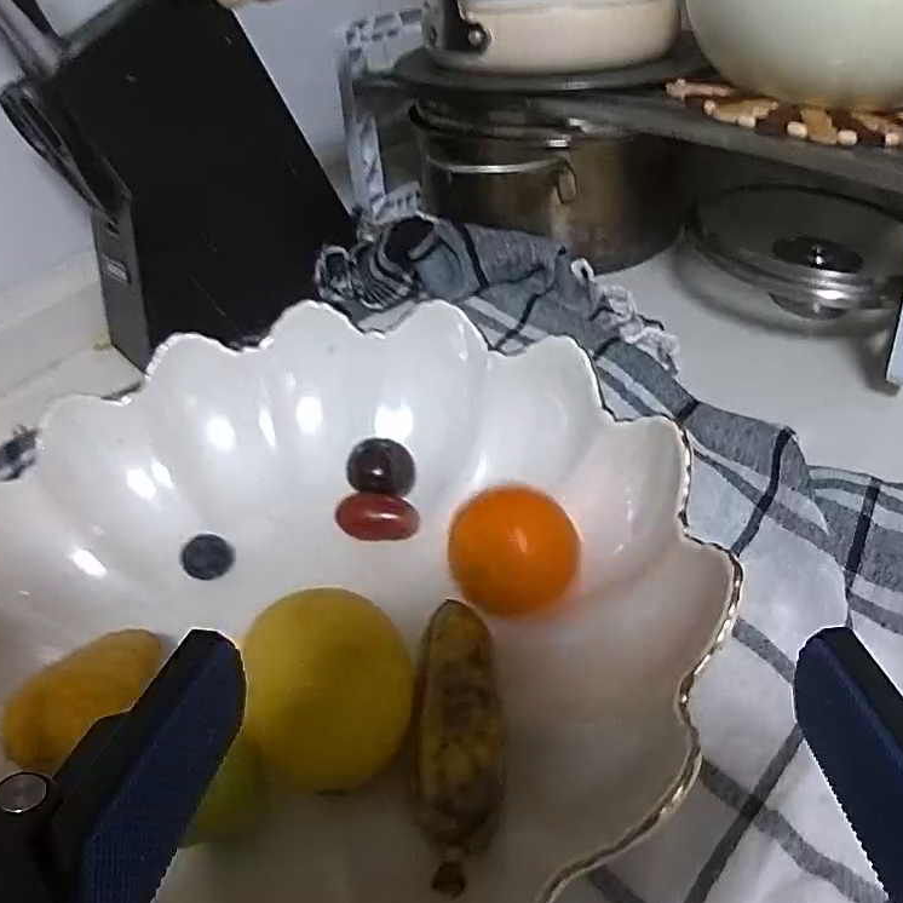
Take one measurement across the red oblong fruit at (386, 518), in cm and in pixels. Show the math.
Real size ≈ 3.5 cm
Endpoints: (335, 518), (419, 518)
Apparent size = 419 − 335 = 84 px
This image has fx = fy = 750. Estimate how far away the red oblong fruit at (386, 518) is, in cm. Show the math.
Depth = focal length × real size ÷ apparent size = 750 × 3.5 ÷ 84 = 31.2 cm
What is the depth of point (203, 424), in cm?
31.3
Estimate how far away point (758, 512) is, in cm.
29.7
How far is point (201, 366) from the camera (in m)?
0.32
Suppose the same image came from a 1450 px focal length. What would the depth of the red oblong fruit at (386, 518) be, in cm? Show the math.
Depth = focal length × real size ÷ apparent size = 1450 × 3.5 ÷ 84 = 60.4 cm
